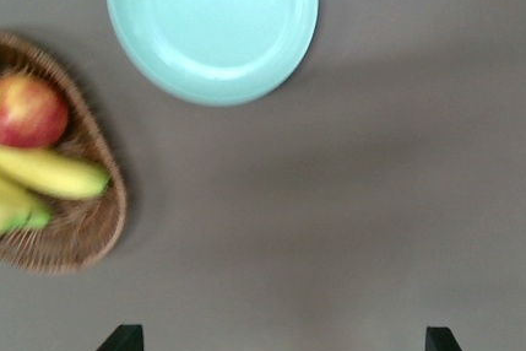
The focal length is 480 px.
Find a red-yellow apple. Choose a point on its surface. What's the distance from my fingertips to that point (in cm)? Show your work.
Where the fingertips would meet: pixel (286, 336), depth ≈ 16.4 cm
Red-yellow apple: pixel (22, 113), depth ≈ 43.7 cm
Forward = object depth - fingertip depth = 43.7 - 16.4 = 27.3 cm
Right of the fingertips ≈ -26.2 cm
Down from the fingertips ≈ -10.2 cm
Straight-line distance = √(forward² + right² + down²) = √(27.3² + (-26.2)² + (-10.2)²) = 39.2 cm
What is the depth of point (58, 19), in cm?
47.3
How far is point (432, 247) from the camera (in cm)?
56.6
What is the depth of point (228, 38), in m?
0.472
